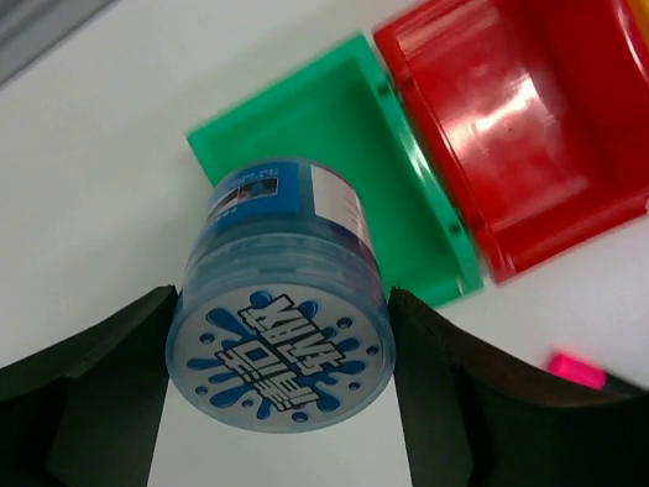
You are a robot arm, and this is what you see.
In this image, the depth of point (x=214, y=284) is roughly 113mm.
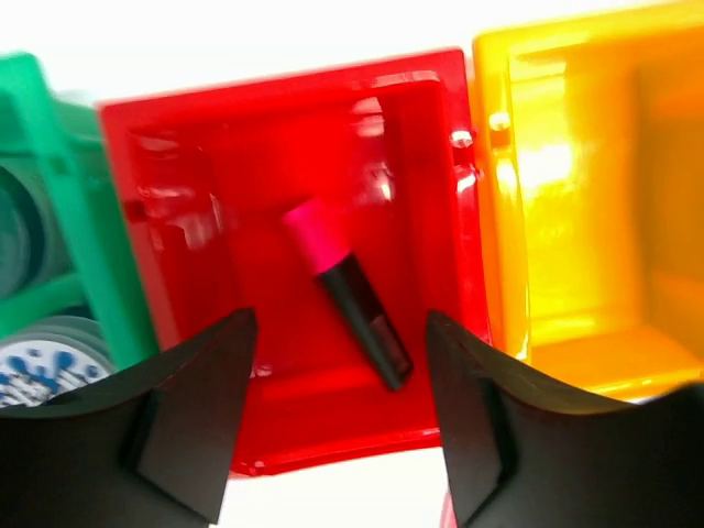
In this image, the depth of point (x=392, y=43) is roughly 207mm.
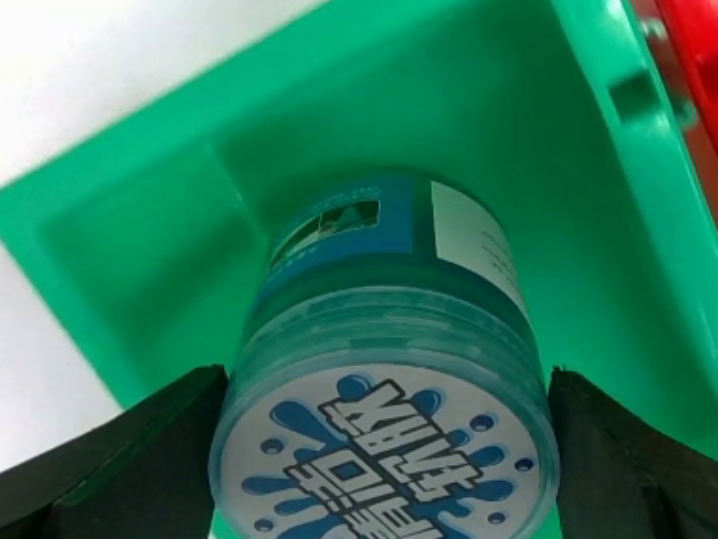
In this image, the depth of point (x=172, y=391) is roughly 131mm.
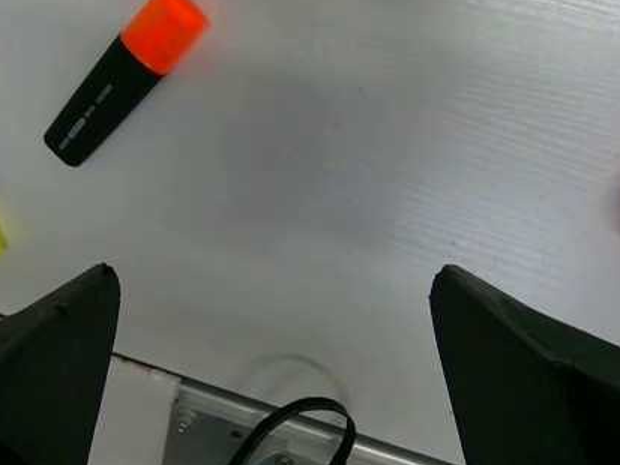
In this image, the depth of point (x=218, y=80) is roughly 270mm.
